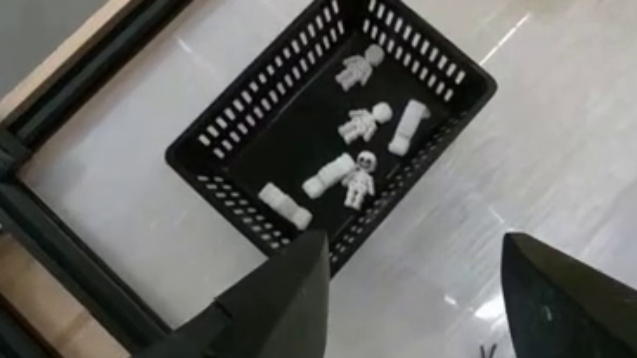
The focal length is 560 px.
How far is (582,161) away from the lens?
34.8cm

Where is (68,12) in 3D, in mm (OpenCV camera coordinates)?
(-567, -380, 1310)

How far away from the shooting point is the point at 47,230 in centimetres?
34.8

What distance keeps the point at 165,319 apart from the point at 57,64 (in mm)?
174

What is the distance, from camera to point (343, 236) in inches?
13.11

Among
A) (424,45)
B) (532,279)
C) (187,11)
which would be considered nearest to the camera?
(532,279)

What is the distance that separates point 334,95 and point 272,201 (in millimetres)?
79

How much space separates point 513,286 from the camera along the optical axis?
98 millimetres

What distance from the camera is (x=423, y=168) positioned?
0.300 metres

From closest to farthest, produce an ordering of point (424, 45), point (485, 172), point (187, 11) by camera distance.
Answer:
point (424, 45) < point (485, 172) < point (187, 11)

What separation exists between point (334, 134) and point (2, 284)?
223 millimetres

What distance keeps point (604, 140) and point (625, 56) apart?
0.203 ft

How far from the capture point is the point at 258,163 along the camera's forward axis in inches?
13.99

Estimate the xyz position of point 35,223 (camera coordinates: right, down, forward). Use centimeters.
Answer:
(-16.8, 2.6, 34.9)

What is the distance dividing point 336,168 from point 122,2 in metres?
0.180

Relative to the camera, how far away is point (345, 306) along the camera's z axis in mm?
344

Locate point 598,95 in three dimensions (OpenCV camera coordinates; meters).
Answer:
(0.185, -0.055, 0.354)

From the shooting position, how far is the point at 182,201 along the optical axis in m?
0.361

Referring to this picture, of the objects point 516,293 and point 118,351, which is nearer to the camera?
point 516,293

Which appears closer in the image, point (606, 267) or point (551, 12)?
point (606, 267)

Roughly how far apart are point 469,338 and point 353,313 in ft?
0.235

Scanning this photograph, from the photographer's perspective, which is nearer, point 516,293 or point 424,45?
point 516,293

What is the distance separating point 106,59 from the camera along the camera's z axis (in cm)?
36.5
